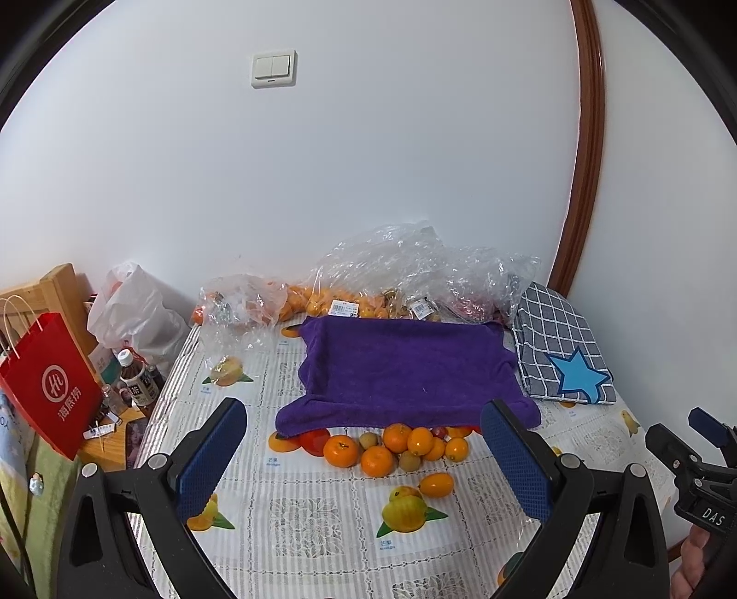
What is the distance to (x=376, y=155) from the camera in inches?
20.43

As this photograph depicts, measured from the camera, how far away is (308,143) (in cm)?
48.6

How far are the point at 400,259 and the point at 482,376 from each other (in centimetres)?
29.8

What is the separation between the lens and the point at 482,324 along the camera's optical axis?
21.43 inches

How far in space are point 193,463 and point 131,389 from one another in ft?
1.654

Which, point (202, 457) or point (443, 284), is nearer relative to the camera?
point (202, 457)

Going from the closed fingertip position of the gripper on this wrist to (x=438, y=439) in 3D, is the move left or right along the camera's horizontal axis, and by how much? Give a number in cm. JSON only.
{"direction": "right", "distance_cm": 9.6}

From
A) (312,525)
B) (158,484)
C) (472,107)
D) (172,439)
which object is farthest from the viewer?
(472,107)

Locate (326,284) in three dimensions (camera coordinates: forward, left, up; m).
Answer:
(0.585, 0.078, 0.073)

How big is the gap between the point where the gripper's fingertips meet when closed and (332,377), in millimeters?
320

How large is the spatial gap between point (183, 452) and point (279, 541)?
10.03 inches

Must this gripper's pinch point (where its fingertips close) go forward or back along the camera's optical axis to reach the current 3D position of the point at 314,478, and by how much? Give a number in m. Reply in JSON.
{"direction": "forward", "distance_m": 0.173}

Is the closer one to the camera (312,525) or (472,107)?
(312,525)

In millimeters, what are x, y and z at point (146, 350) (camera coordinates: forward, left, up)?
(489, 479, -68)

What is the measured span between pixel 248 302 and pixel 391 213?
14.01 inches

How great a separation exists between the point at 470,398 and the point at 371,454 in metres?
0.197

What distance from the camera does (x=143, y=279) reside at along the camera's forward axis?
456 mm

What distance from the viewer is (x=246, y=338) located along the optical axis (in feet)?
1.552

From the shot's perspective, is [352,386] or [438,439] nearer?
[438,439]

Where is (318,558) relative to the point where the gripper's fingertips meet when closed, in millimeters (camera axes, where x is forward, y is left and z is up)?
(86, 48, -217)

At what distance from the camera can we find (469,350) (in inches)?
20.25

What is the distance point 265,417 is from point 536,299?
0.612 metres

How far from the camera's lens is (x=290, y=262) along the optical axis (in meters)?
0.625

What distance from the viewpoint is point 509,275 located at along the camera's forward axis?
1.692 feet

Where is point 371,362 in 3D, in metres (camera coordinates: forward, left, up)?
(0.479, -0.014, -0.073)

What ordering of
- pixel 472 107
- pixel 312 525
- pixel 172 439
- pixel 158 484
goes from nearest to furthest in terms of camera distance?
pixel 158 484 < pixel 312 525 < pixel 172 439 < pixel 472 107

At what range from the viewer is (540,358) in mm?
484
